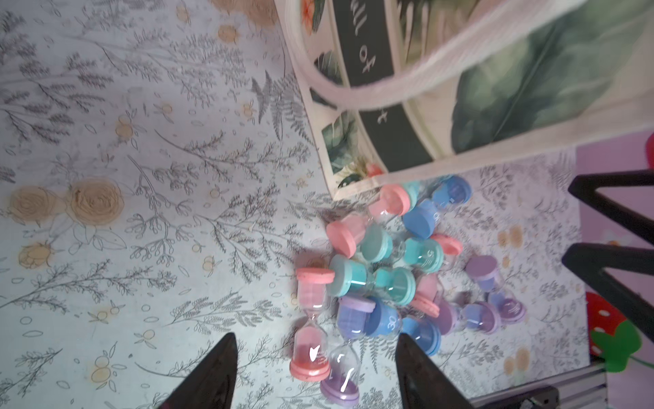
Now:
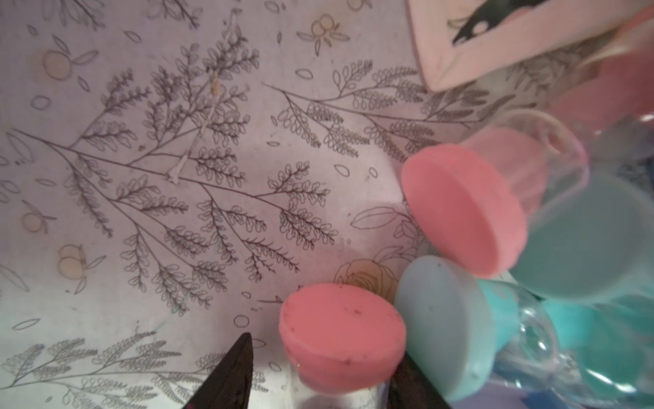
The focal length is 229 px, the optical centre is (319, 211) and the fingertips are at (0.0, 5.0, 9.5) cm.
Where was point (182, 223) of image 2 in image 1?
[252, 246]
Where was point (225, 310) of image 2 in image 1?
[266, 280]
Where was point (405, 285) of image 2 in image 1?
[331, 264]
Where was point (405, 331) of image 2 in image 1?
[332, 272]
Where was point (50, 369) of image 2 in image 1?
[191, 313]
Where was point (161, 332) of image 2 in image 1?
[240, 292]
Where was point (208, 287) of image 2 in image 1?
[260, 271]
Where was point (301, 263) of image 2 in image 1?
[294, 260]
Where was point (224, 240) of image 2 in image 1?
[267, 252]
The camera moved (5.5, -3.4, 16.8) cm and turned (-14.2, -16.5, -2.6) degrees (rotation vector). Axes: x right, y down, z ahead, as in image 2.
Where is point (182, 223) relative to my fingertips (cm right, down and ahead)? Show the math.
Same point in image 1: (252, 246)
Lens distortion: small
With the camera's turn undone = (252, 246) rotated by (14.2, 16.5, 2.6) degrees = (320, 187)
Disparity in x = 320 - 182 = 138 px
Pixels from centre = 320 - 319 = 1 px
Depth = (focal length * move right - pixels from centre * move ahead) / disparity = (229 * 5.5 - 1 * 16.8) / 138 = (1259.5 - 16.8) / 138 = 1242.7 / 138 = 9.0 cm
Right of the camera = (x - centre x) * depth / focal length = (182 - 319) * 9.0 / 229 = -5.4 cm
Down from the camera = (y - centre y) * depth / focal length = (223 - 211) * 9.0 / 229 = 0.5 cm
Offset = (right, down, depth) - fingertips = (-5.4, 0.5, 9.0) - (0.0, 5.0, 9.5) = (-5.4, -4.5, -0.5) cm
Between the fingers? no
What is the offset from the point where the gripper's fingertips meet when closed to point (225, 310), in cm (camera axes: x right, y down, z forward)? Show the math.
Same point in image 1: (266, 280)
Lens distortion: small
With the camera's turn undone = (266, 280) rotated by (14.2, 16.5, 2.6) degrees = (332, 219)
Disparity in x = 332 - 225 = 107 px
Pixels from centre = 332 - 319 = 13 px
Depth = (focal length * move right - pixels from centre * move ahead) / disparity = (229 * 5.5 - 13 * 16.8) / 107 = (1259.5 - 218.4) / 107 = 1041.1 / 107 = 9.7 cm
Right of the camera ~ -3.9 cm
Down from the camera ~ 3.9 cm
Offset = (right, down, depth) - fingertips = (-3.9, 3.9, 9.7) - (0.0, 5.0, 9.5) = (-3.9, -1.1, 0.2) cm
Between the fingers? maybe
